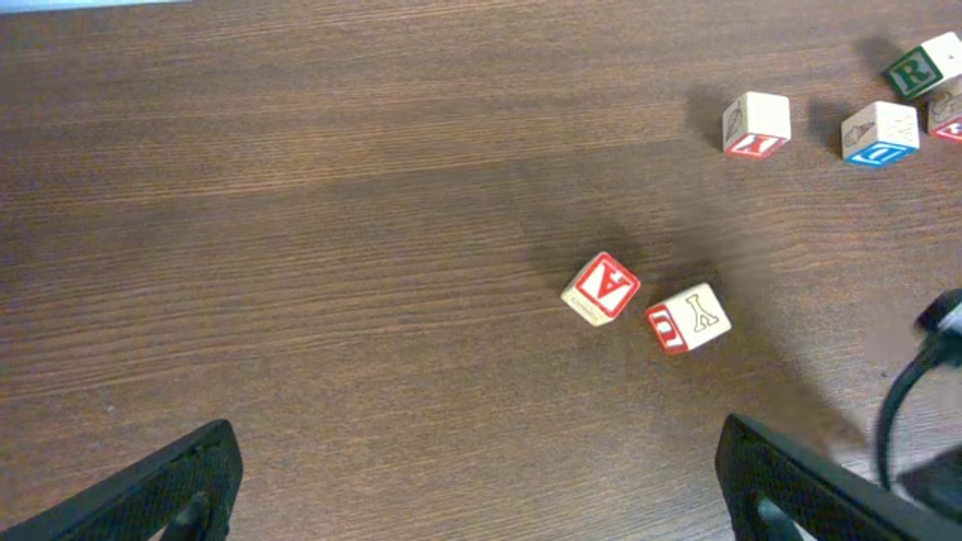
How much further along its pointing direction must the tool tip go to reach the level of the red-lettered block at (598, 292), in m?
0.175m

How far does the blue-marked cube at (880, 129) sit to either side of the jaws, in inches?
right by 10.5in

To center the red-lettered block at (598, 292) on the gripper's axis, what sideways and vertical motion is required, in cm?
right by 6.7cm / down by 6.1cm

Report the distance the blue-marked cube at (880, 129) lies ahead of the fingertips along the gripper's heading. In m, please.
0.264m

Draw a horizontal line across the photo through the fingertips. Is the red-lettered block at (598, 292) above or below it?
above

